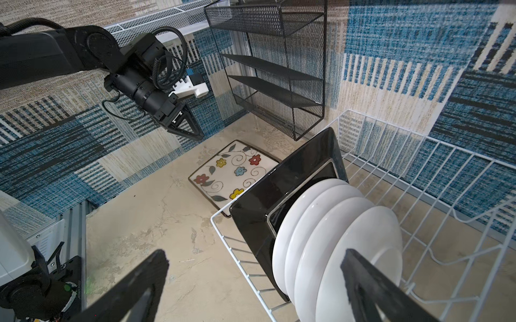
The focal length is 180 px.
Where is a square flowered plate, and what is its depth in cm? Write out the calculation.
Pixel: (239, 165)
Edges: (203, 194), (258, 150)
Size in the image = sqrt((258 - 203)**2 + (194 - 150)**2) = 70 px
True size ~ 21.1 cm
Distance from the camera = focal length * true size / size in the image = 180 * 21.1 / 70 = 54.3 cm
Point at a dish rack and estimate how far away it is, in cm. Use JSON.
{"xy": [414, 173], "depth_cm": 43.4}
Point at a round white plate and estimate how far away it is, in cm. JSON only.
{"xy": [336, 222], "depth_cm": 23.5}
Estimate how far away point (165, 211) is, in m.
0.534
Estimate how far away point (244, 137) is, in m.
0.701
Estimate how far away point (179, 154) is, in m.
0.775
